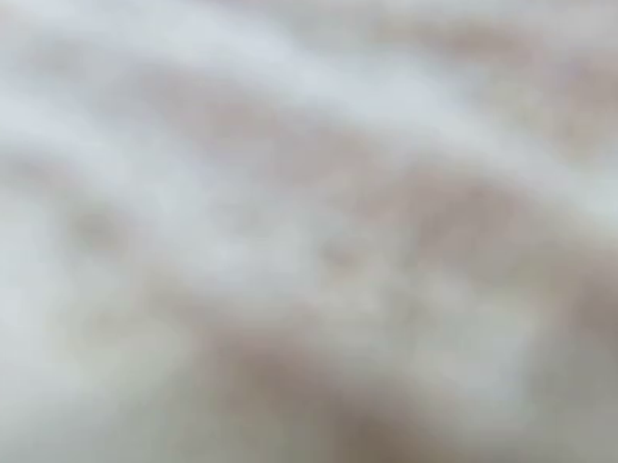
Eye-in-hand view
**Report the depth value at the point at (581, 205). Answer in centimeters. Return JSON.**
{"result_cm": 8.1}

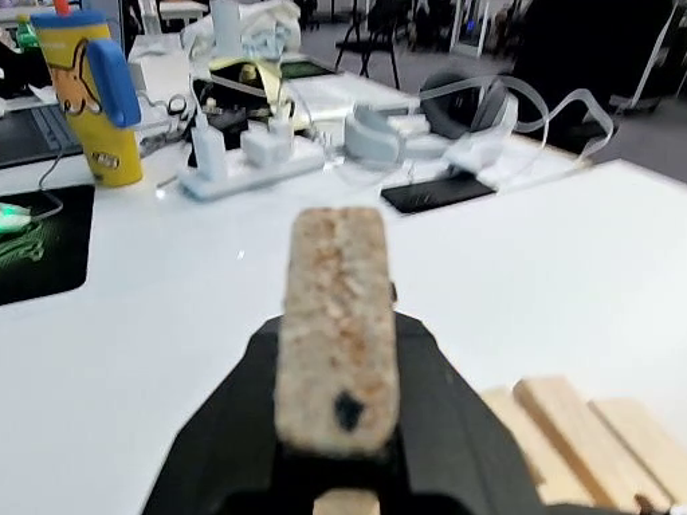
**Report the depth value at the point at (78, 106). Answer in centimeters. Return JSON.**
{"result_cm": 54.1}

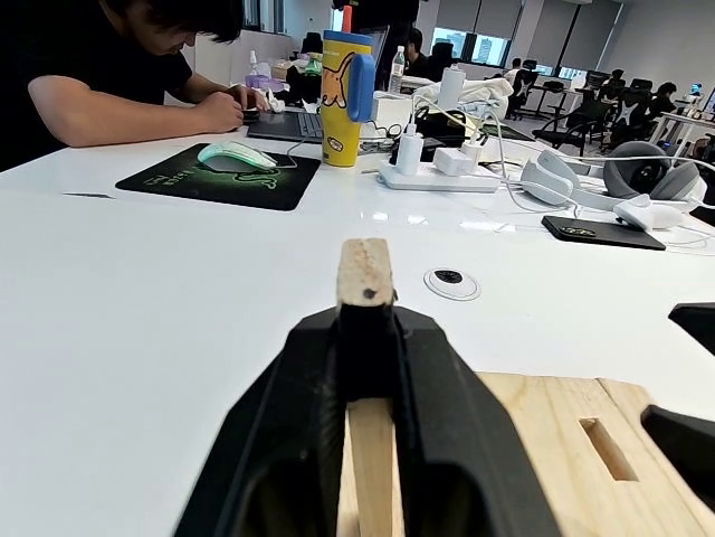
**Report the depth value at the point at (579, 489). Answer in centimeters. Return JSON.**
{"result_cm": 16.2}

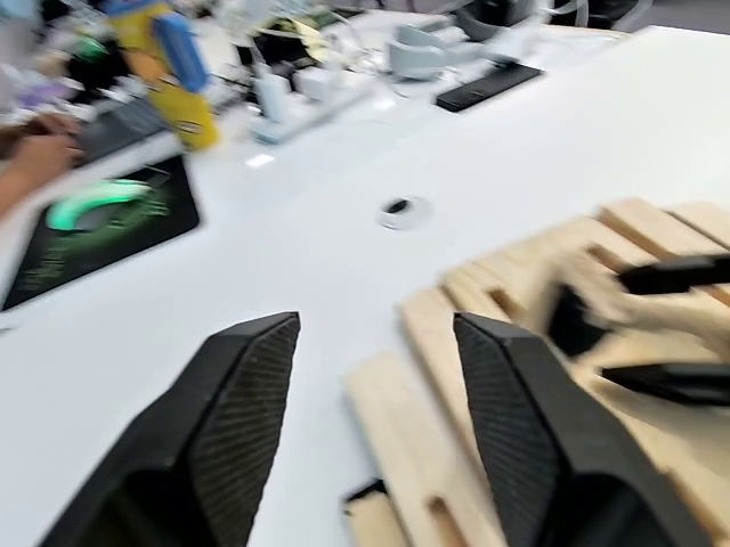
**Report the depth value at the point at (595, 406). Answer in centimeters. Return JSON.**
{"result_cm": 5.6}

